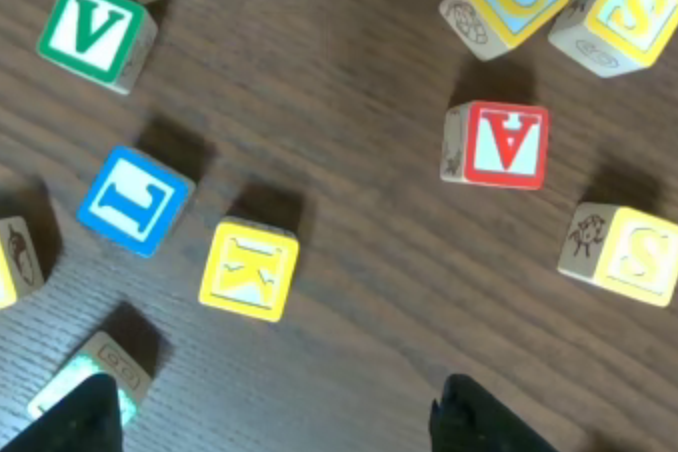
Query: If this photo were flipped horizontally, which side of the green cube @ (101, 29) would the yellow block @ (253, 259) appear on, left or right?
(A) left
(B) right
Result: (A)
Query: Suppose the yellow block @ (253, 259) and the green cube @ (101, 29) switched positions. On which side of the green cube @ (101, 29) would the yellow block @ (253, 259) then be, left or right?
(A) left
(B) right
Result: (A)
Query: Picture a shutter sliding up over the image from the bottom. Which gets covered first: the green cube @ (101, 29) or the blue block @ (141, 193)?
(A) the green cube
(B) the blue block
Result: (B)
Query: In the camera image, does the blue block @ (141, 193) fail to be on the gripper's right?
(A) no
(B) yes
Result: (B)
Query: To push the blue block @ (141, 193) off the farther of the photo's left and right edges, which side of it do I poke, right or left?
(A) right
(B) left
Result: (B)
